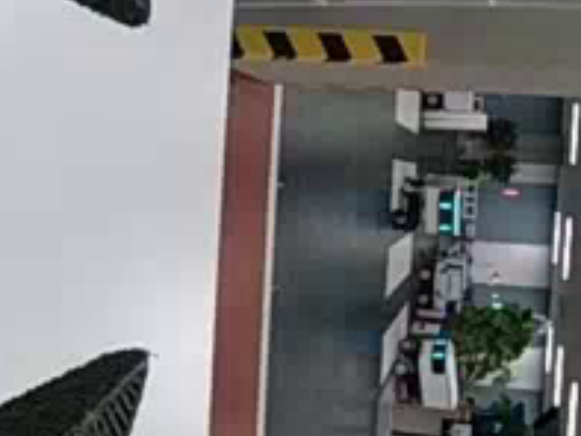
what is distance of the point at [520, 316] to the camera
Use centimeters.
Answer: 901.4 cm
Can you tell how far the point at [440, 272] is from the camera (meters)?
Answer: 9.279 m
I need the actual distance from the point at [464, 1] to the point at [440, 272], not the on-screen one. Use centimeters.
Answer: 778.0 cm
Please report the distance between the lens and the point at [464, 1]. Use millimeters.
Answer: 1832 mm
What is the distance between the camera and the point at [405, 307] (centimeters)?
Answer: 799.4 cm
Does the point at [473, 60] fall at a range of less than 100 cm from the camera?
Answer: no
